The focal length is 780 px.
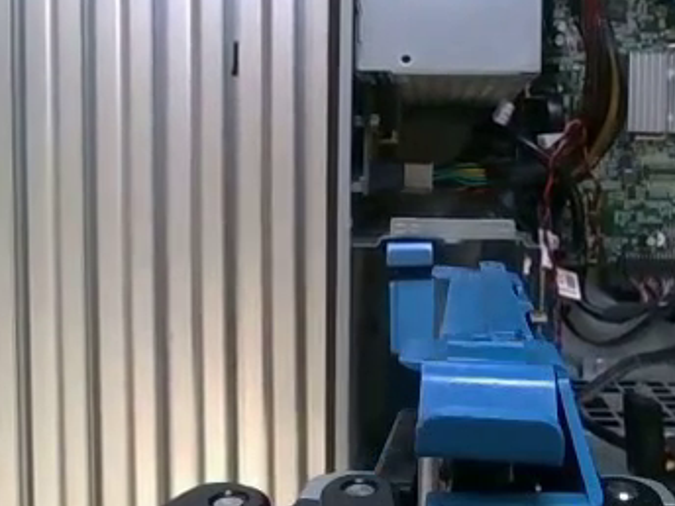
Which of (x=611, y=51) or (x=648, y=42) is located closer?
(x=611, y=51)

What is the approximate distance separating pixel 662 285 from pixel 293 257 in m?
0.202

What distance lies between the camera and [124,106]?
1.454 feet

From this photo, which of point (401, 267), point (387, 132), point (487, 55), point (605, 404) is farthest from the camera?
point (605, 404)

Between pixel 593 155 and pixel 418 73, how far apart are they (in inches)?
4.73

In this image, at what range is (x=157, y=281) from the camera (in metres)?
0.454

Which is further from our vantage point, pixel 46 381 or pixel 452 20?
pixel 46 381

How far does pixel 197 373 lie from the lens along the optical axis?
0.459 m

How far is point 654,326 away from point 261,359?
0.219m

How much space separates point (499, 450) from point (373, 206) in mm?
194

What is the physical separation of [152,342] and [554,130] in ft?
0.829

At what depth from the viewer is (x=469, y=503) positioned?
0.109 meters

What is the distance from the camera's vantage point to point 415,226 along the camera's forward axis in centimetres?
27.5

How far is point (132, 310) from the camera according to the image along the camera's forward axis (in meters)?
0.456

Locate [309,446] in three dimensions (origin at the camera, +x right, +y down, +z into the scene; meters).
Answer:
(-0.015, 0.110, 0.458)

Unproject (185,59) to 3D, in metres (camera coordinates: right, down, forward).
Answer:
(-0.084, -0.109, 0.438)

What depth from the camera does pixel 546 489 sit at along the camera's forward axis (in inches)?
4.62

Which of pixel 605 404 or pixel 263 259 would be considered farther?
pixel 263 259

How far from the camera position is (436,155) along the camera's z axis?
1.303 feet

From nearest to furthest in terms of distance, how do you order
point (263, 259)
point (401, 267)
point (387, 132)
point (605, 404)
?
point (401, 267)
point (387, 132)
point (605, 404)
point (263, 259)

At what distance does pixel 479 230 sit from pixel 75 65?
0.907 ft

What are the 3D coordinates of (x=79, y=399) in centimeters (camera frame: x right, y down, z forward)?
(-14.5, 8.2, 46.1)

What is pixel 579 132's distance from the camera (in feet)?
1.105
